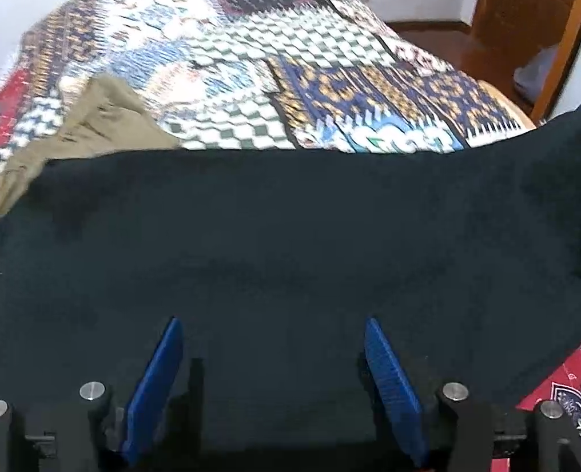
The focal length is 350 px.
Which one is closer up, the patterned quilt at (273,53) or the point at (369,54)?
the patterned quilt at (273,53)
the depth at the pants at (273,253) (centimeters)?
18.2 centimeters
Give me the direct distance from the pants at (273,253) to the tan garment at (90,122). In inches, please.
9.3 inches
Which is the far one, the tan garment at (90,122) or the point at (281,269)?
the tan garment at (90,122)
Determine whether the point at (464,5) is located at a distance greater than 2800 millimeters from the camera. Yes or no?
no
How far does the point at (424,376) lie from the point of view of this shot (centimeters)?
8.1 centimeters
